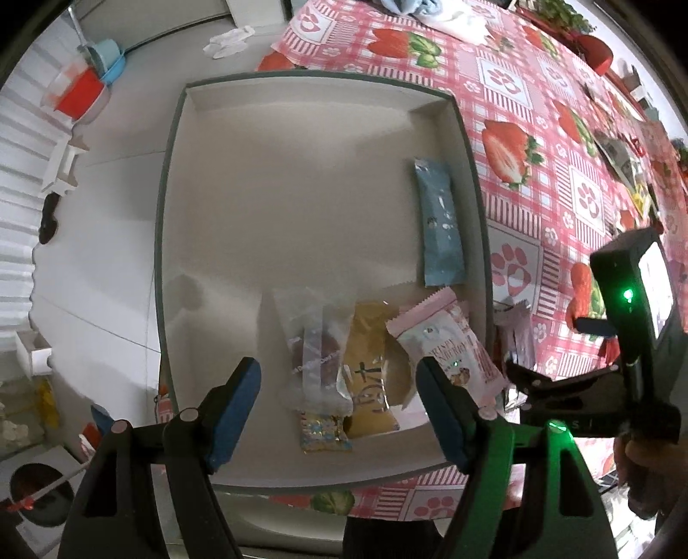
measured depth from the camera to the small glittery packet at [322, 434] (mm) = 151
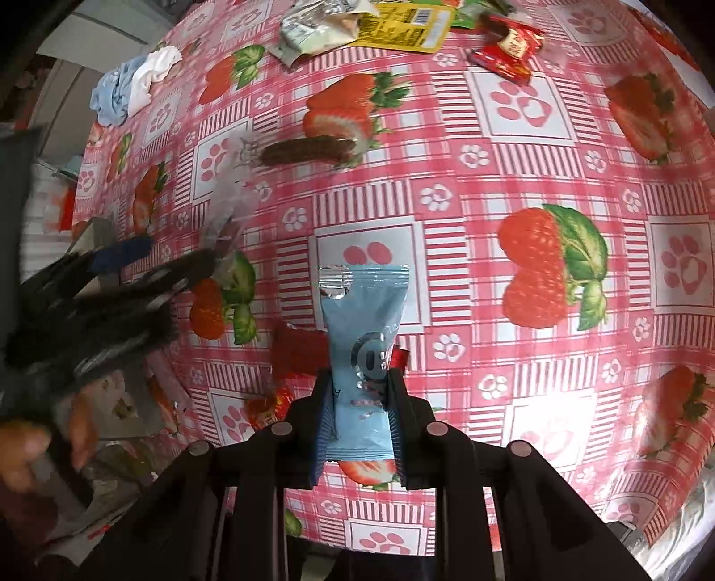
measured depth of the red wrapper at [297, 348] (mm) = 199
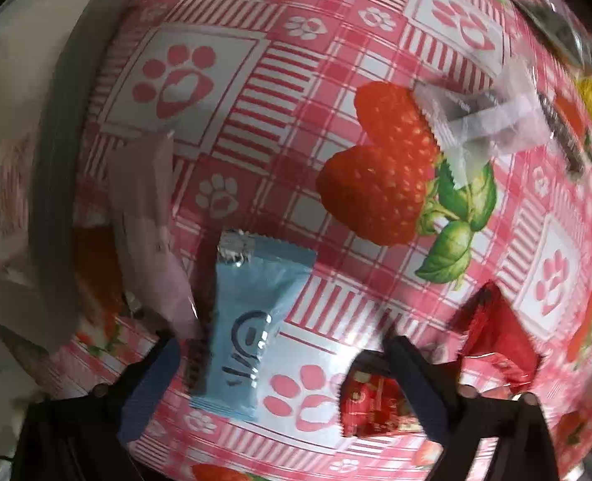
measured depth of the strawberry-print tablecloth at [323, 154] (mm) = 98
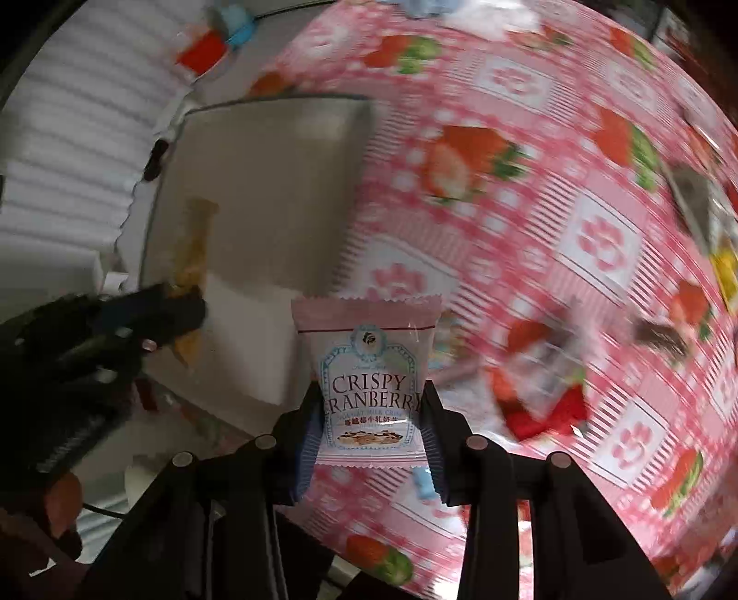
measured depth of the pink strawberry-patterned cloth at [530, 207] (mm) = 177
